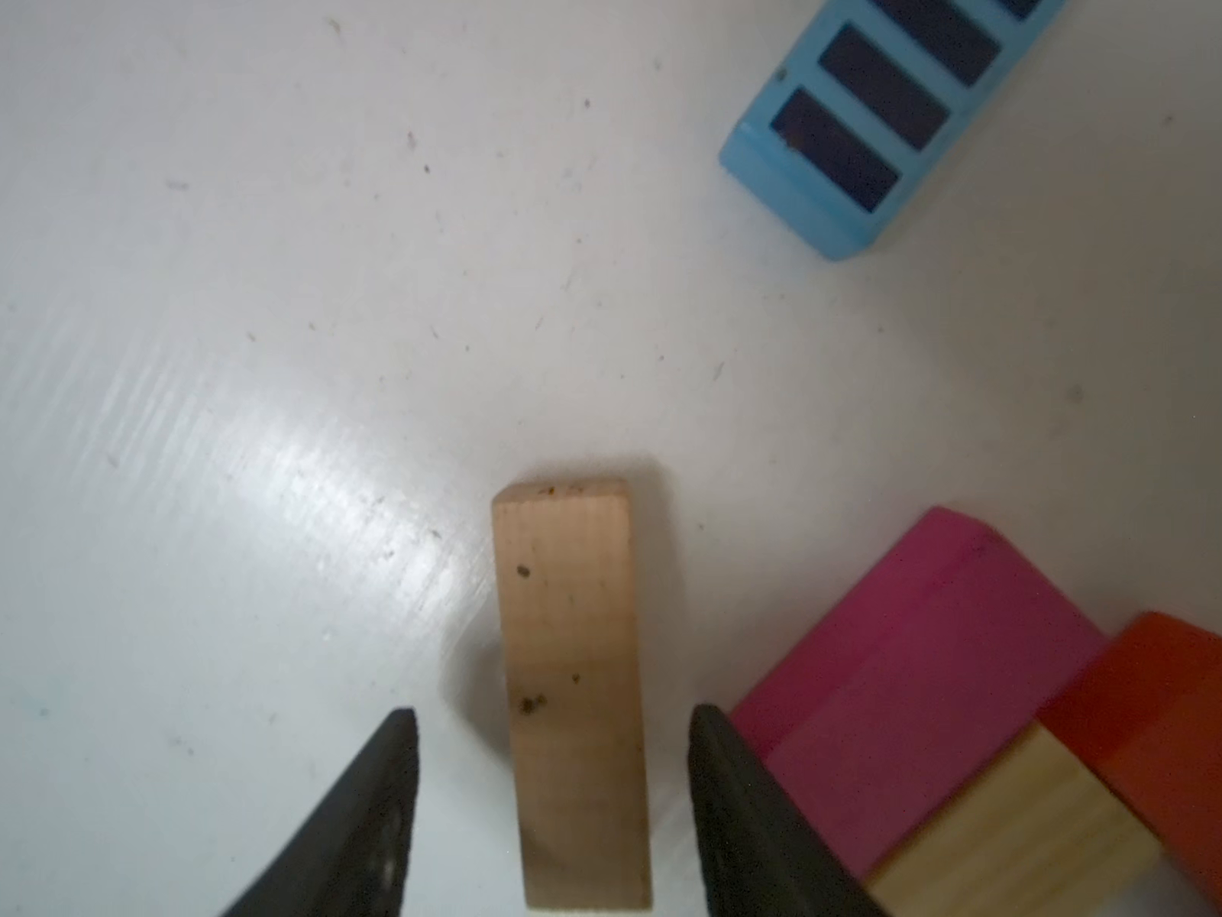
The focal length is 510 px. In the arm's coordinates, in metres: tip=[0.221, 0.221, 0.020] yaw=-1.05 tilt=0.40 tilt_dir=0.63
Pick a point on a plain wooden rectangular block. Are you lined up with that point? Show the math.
Plain wooden rectangular block: at (567, 636)
Going straight down, the gripper lands at: (545, 744)
Gap right in the picture ≈ 0.003 m
Gap up in the picture ≈ 0.020 m
Picture right, in the arm's axes = (cos(yaw), sin(yaw)) = (cos(-1.05), sin(-1.05)) = (0.498, -0.867)
Picture up, in the arm's axes = (-sin(yaw), cos(yaw)) = (0.867, 0.498)
Move = gap right × picture right + gap up × picture up = 0.003 × (0.498, -0.867) + 0.020 × (0.867, 0.498) = (0.019, 0.007) m
Goal = tip + move = (0.221, 0.221) + (0.019, 0.007) = (0.240, 0.228) m
Distance to move = √(0.019² + 0.007²) = 0.02025 m
Lined up (within 0.02 m)? 0.02025 ≥ 0.02, so no
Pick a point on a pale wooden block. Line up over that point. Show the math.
Pale wooden block: at (1007, 827)
Going straight down, the gripper lands at: (545, 744)
Gap right in the picture ≈ 0.082 m
Gap up in the picture ≈ -0.011 m
Picture right, in the arm's axes = (cos(yaw), sin(yaw)) = (cos(-1.05), sin(-1.05)) = (0.498, -0.867)
Picture up, in the arm's axes = (-sin(yaw), cos(yaw)) = (0.867, 0.498)
Move = gap right × picture right + gap up × picture up = 0.082 × (0.498, -0.867) + (-0.011) × (0.867, 0.498) = (0.031, -0.077) m
Goal = tip + move = (0.221, 0.221) + (0.031, -0.077) = (0.252, 0.144) m
Distance to move = √(0.031² + (-0.077)²) = 0.083 m
Already lined up (within 0.02 m)? 0.083 ≥ 0.02, so no
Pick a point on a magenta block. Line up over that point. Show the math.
Magenta block: at (915, 674)
Going straight down, the gripper lands at: (545, 744)
Gap right in the picture ≈ 0.066 m
Gap up in the picture ≈ 0.014 m
Picture right, in the arm's axes = (cos(yaw), sin(yaw)) = (cos(-1.05), sin(-1.05)) = (0.498, -0.867)
Picture up, in the arm's axes = (-sin(yaw), cos(yaw)) = (0.867, 0.498)
Move = gap right × picture right + gap up × picture up = 0.066 × (0.498, -0.867) + 0.014 × (0.867, 0.498) = (0.045, -0.050) m
Goal = tip + move = (0.221, 0.221) + (0.045, -0.050) = (0.266, 0.171) m
Distance to move = √(0.045² + (-0.050)²) = 0.067 m
Already lined up (within 0.02 m)? 0.067 ≥ 0.02, so no
